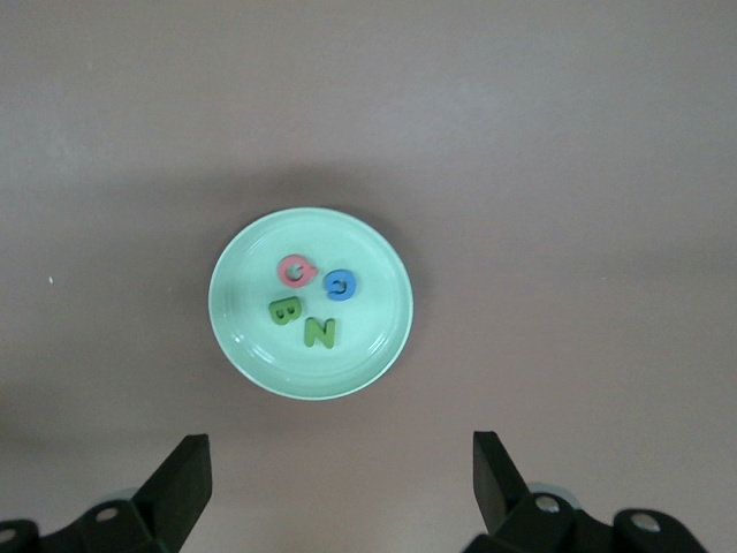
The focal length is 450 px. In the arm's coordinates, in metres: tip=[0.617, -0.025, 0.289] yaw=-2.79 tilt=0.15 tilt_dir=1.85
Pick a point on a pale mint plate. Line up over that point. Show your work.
Pale mint plate: pixel (301, 357)
Going straight down, the gripper lands at: (360, 261)
Offset right in the picture: about -0.064 m
Offset up in the picture: about -0.102 m
Picture right, in the arm's axes = (cos(yaw), sin(yaw)) = (cos(-2.79), sin(-2.79)) = (-0.939, -0.344)
Picture up, in the arm's axes = (-sin(yaw), cos(yaw)) = (0.344, -0.939)
Move = offset right * picture right + offset up * picture up = -0.064 * (-0.939, -0.344) + (-0.102) * (0.344, -0.939) = (0.025, 0.118) m
Target = tip + move = (0.617, -0.025) + (0.025, 0.118) = (0.642, 0.093) m
Length of the move = sqrt(0.025^2 + 0.118^2) = 0.121 m
Lined up before the move (within 0.02 m)? 0.121 >= 0.02, so no
